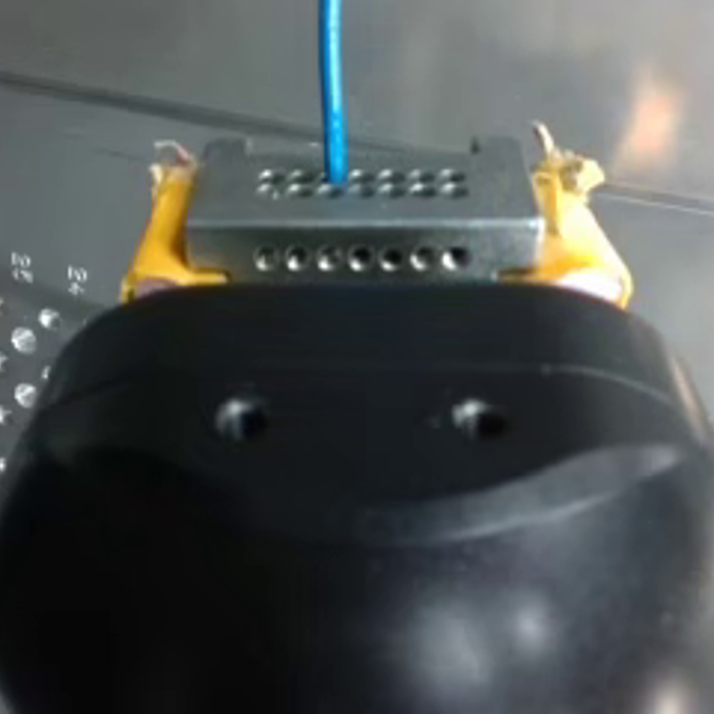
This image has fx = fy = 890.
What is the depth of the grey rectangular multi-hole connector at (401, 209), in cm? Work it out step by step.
Physical size ≈ 4.6 cm
Edges: (191, 212), (536, 208)
Apparent size = sqrt((536 - 191)^2 + (212 - 208)^2) = 345 px
Distance = focal length * physical size / apparent size = 890 * 4.6 / 345 = 11.9 cm
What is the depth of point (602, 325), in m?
0.087
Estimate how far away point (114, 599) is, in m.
0.071
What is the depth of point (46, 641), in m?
0.075
